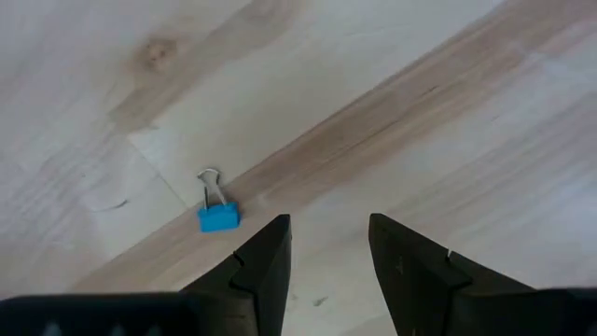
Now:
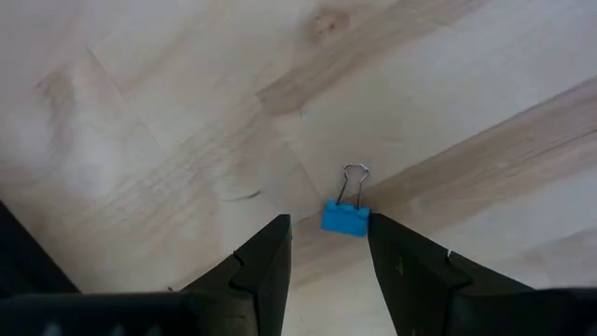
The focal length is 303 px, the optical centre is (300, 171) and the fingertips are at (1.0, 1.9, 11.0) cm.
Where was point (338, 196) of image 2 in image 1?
[205, 200]
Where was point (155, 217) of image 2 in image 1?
[29, 235]
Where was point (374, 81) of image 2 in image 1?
[208, 98]
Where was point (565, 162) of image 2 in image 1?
[370, 154]
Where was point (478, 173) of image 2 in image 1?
[306, 168]
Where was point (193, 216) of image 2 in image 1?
[68, 229]
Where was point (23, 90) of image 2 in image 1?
out of view
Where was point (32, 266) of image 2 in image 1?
out of view
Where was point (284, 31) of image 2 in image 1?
[121, 58]
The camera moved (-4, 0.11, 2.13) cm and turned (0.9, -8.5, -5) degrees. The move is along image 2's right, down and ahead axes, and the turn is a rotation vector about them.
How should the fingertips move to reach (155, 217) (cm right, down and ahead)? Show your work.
Same point in image 1: (29, 235)
Lens distortion: small
With the camera's turn undone = (29, 235) rotated by (-0.9, 8.5, 5) degrees = (96, 213)
Parallax in x = 96 - 155 = -59 px
Pixels from centre = 96 - 300 = -204 px
Depth = (focal length * move right - pixels from centre * move ahead) / parallax = (303 * (-4) - (-204) * 2.13) / (-59) = (-1212 - (-434.52)) / (-59) = -777.48 / (-59) = 13.2 cm
Right of the camera = (x - centre x) * depth / focal length = (155 - 300) * 13.2 / 303 = -6.3 cm
Down from the camera = (y - centre y) * depth / focal length = (217 - 171) * 13.2 / 303 = 2.0 cm
From the fingertips = (right, down, depth) - fingertips = (-6.3, 2.0, 13.2) - (1.0, 1.9, 11.0) = (-7.3, 0.1, 2.2) cm
Between the fingers? no
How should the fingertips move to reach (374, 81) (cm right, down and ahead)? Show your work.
Same point in image 1: (208, 98)
Lens distortion: small
With the camera's turn undone = (208, 98) rotated by (-0.9, 8.5, 5) degrees = (262, 100)
Parallax in x = 262 - 374 = -112 px
Pixels from centre = 262 - 300 = -38 px
Depth = (focal length * move right - pixels from centre * move ahead) / parallax = (303 * (-4) - (-38) * 2.13) / (-112) = (-1212 - (-80.94)) / (-112) = -1131.06 / (-112) = 10.1 cm
Right of the camera = (x - centre x) * depth / focal length = (374 - 300) * 10.1 / 303 = 2.5 cm
Down from the camera = (y - centre y) * depth / focal length = (81 - 171) * 10.1 / 303 = -3.0 cm
From the fingertips = (right, down, depth) - fingertips = (2.5, -3.0, 10.1) - (1.0, 1.9, 11.0) = (1.5, -4.9, -0.9) cm
Between the fingers? no
